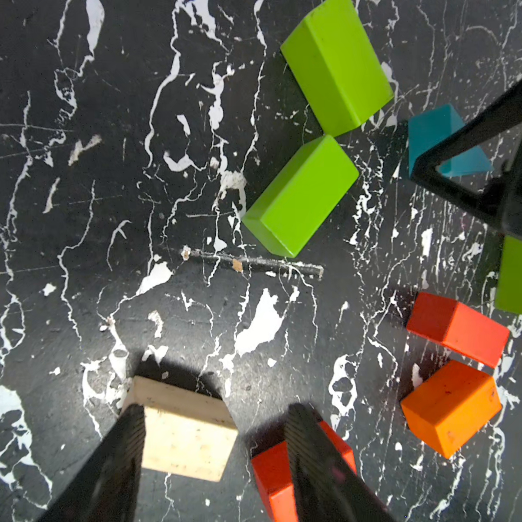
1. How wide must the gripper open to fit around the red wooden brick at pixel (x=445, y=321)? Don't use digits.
one inch
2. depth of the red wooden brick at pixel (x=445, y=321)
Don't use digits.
eight inches
